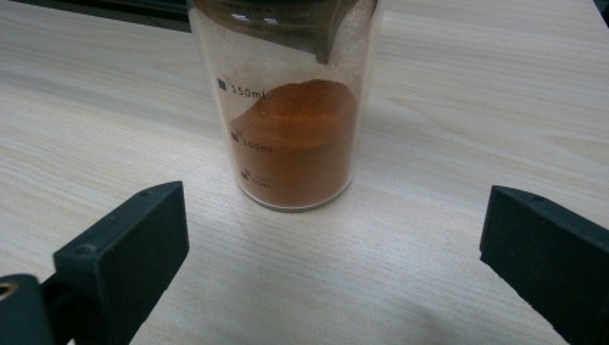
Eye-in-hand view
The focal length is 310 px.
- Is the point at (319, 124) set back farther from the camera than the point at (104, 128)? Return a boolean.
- False
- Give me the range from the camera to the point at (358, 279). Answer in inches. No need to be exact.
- Looks like 6 in.
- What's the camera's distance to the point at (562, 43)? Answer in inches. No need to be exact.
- Maybe 11 in.
